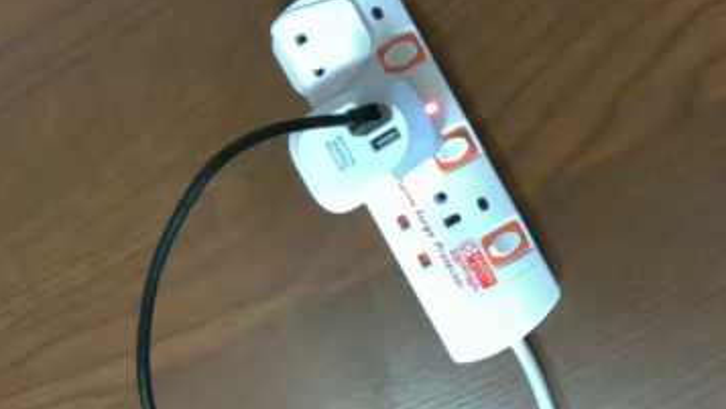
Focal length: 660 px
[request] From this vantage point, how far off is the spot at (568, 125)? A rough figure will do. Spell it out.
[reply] thirty-five centimetres
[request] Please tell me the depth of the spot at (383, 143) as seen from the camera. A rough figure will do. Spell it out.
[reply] thirty-one centimetres
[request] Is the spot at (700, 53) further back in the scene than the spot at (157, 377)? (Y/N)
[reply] N
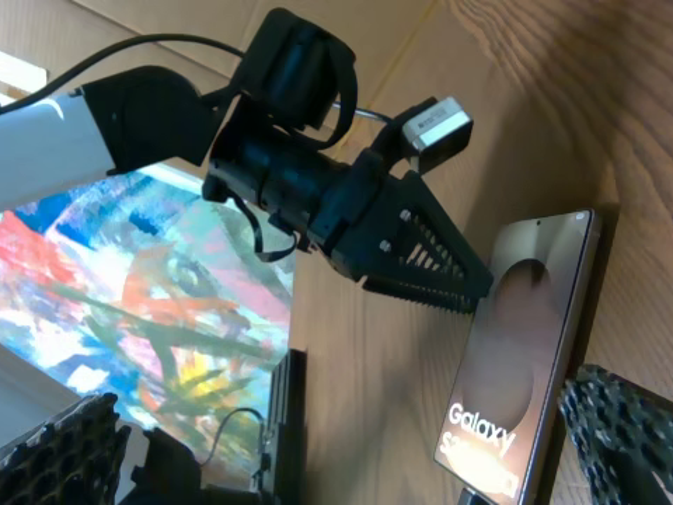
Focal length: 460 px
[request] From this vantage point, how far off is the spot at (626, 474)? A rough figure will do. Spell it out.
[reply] seven centimetres
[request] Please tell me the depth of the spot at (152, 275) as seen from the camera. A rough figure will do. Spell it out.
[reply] one hundred one centimetres
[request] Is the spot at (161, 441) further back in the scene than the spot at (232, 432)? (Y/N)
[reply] N
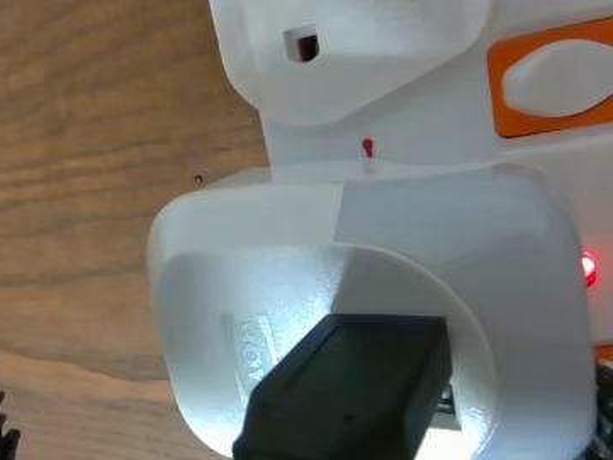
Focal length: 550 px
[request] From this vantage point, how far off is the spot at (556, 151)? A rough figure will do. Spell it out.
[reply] nine centimetres
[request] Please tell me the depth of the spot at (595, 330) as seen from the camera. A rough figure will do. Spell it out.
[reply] ten centimetres
